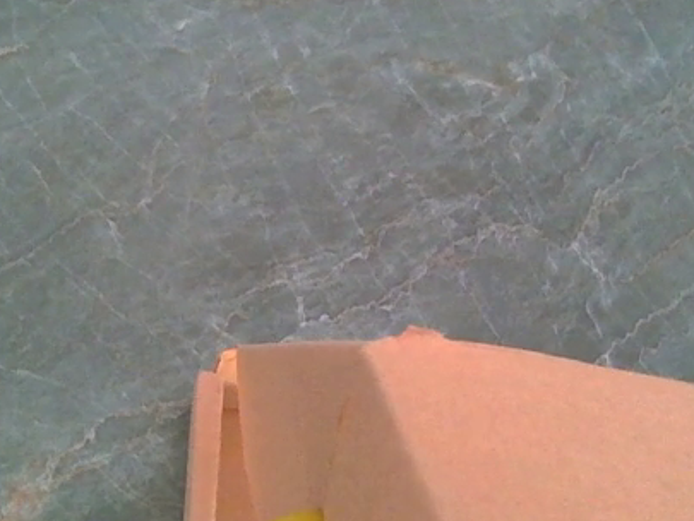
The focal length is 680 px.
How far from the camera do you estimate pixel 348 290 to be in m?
0.223

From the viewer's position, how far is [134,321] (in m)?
0.196

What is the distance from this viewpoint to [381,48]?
26.7 centimetres

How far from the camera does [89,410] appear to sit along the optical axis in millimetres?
183

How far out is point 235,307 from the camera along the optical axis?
0.681ft

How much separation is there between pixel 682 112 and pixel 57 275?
274 millimetres

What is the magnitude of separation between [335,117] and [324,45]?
32mm

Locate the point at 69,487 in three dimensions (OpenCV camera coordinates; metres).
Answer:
(-0.074, 0.060, 0.174)

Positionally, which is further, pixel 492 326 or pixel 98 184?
pixel 492 326

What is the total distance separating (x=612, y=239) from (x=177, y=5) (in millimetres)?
187

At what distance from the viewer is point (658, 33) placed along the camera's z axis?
0.328m

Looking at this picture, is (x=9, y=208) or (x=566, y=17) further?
(x=566, y=17)

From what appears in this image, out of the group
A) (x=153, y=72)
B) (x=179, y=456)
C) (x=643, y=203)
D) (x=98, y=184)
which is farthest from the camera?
(x=643, y=203)

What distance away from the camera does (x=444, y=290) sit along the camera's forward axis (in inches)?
9.25

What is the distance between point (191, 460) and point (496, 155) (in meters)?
0.162

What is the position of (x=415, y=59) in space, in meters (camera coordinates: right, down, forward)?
(0.027, -0.080, 0.271)

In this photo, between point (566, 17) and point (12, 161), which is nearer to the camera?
point (12, 161)

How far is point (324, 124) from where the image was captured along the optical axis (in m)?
0.245

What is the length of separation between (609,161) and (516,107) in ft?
0.150

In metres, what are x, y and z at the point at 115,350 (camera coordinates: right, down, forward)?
(-0.067, 0.026, 0.191)

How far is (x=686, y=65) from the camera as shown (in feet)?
1.068

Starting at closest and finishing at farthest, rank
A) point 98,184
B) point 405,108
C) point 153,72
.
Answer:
1. point 98,184
2. point 153,72
3. point 405,108
